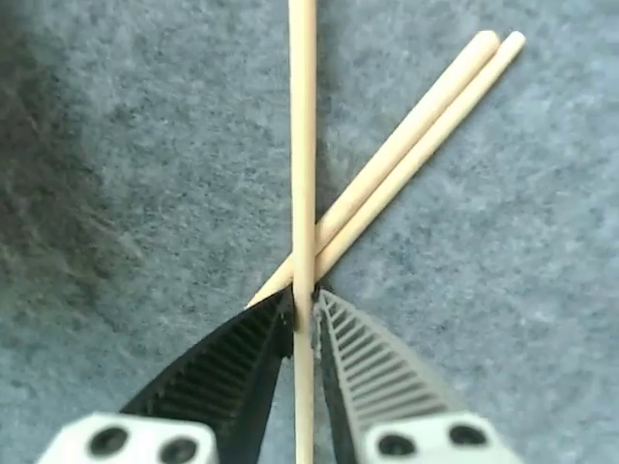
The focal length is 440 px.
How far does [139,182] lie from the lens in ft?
0.382

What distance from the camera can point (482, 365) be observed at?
129 mm

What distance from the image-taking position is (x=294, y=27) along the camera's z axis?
0.096 m

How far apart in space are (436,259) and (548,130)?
0.134ft

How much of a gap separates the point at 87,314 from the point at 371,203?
9.3cm

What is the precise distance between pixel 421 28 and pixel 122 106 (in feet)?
0.242

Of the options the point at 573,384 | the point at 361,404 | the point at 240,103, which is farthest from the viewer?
the point at 573,384

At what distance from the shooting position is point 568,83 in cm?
9.8

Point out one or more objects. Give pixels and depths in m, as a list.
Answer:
- single chopstick [303,117]: 0.102 m

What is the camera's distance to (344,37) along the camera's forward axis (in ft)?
0.324

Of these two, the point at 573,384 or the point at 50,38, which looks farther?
the point at 573,384

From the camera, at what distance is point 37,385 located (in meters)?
0.148

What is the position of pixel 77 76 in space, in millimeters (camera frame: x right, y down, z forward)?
(-57, -38, 108)

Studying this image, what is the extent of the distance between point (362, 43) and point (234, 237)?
0.193 feet

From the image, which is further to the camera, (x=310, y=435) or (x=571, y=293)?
(x=310, y=435)

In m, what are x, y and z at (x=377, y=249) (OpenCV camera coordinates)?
(0.019, 0.005, 0.118)

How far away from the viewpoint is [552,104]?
3.95 inches

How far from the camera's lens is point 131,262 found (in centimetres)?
12.6
